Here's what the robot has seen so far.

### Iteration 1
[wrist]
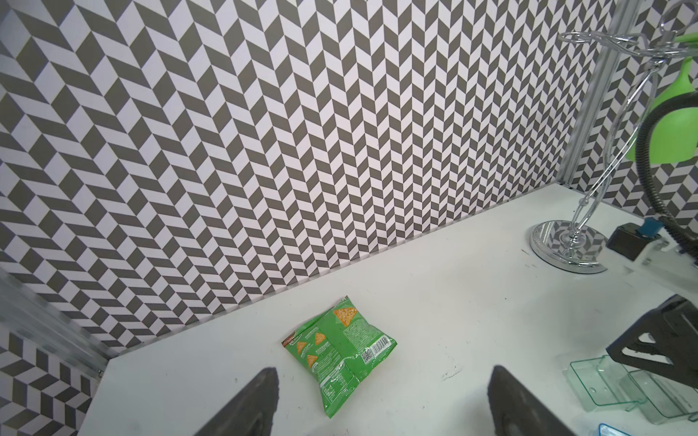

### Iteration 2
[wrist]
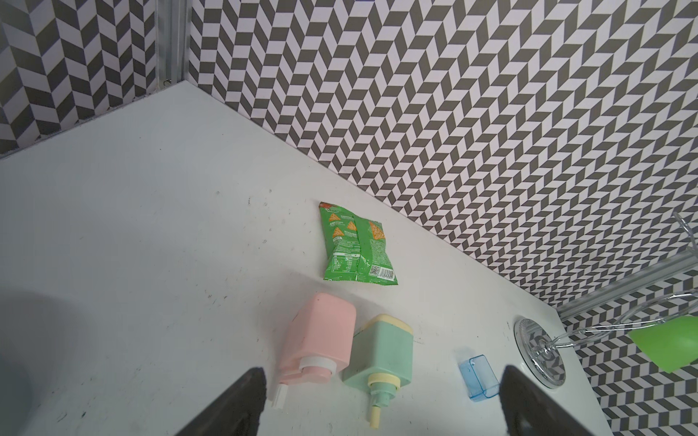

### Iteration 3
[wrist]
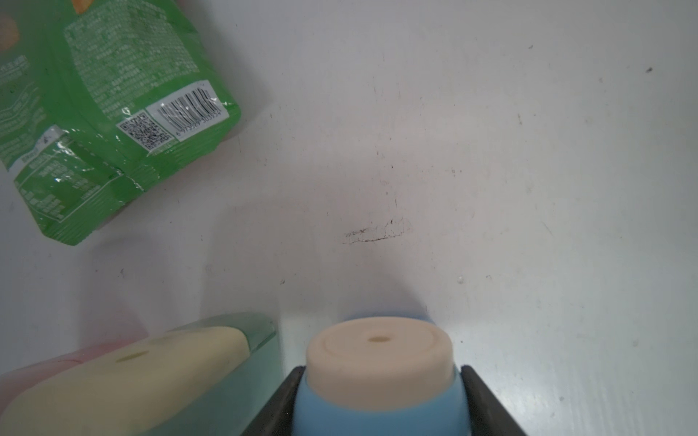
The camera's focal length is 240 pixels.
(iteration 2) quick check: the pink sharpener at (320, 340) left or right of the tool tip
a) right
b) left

b

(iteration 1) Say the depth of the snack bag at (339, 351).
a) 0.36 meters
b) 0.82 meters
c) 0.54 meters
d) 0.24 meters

a

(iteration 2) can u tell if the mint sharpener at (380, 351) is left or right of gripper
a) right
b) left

a

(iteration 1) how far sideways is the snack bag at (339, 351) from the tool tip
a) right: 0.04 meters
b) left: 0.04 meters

b

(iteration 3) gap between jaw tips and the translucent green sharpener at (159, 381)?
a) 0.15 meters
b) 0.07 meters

b

